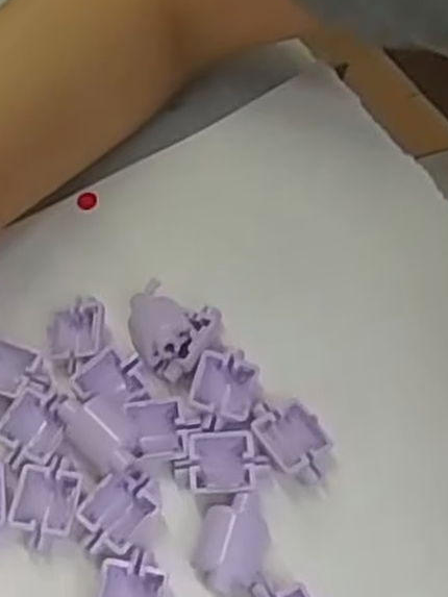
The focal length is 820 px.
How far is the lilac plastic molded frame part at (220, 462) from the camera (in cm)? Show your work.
Edge pixels: (172, 466), (268, 466)
True span ≈ 3.0 cm
Span in pixels = 268 - 172 = 96 px
Distance = focal length * true span / span in pixels = 820 * 3.0 / 96 = 25.6 cm
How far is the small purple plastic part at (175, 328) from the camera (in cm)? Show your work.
Edge pixels: (131, 298), (199, 359)
True span ≈ 3.1 cm
Span in pixels = sqrt((199 - 131)^2 + (359 - 298)^2) = 91 px
Distance = focal length * true span / span in pixels = 820 * 3.1 / 91 = 27.9 cm
